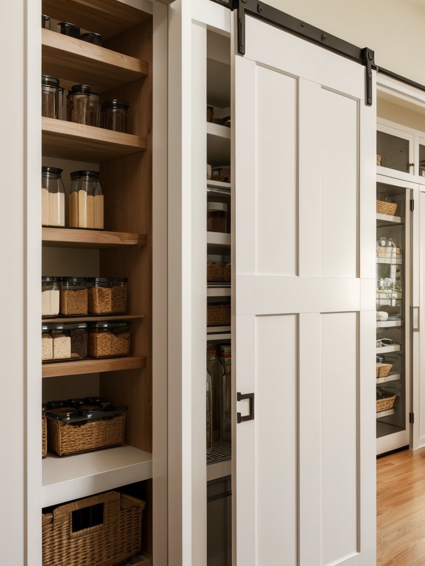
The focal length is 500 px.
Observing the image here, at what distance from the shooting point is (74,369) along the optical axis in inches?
55.0

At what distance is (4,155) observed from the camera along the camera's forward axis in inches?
44.5

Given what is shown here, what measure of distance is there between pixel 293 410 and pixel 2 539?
95 cm

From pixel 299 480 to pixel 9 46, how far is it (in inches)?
60.1

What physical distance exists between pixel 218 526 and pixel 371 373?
0.83 m

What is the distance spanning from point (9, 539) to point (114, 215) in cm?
101

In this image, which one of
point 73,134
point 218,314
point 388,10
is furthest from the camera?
point 388,10

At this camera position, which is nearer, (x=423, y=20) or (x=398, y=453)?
(x=423, y=20)

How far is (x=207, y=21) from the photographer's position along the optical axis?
149 cm

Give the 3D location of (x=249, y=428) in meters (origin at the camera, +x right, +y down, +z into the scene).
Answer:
(0.11, 0.45, 1.54)

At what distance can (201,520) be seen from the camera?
146 centimetres

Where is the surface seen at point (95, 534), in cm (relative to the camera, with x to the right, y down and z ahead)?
(-34, 73, 146)

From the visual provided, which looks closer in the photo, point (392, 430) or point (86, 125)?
point (86, 125)

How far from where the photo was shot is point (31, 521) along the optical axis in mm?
1157

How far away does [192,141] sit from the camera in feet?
4.79

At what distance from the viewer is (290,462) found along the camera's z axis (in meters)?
1.68

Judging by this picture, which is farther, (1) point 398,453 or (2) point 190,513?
(1) point 398,453

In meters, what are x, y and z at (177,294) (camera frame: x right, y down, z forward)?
(-0.10, 0.03, 1.43)

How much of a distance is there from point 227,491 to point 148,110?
1.27 m

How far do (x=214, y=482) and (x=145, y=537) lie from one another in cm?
27

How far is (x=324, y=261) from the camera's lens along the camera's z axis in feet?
5.95

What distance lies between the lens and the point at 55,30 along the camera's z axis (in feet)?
4.96

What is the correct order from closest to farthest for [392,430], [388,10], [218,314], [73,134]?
[73,134], [218,314], [388,10], [392,430]
